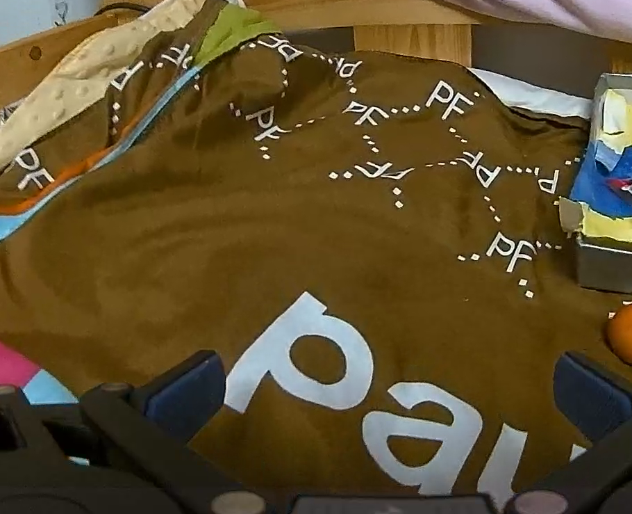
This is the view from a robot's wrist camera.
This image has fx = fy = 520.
Estimate how far from the lens pixel (455, 144) is. Round it. Don't use digits.
Answer:
thirty-six centimetres
What's the range from the camera to pixel (595, 170)? Round it. Don't use digits.
Answer:
thirty-two centimetres
please estimate depth for pixel (603, 181)
Round it. Don't use digits.
Answer:
thirty-two centimetres
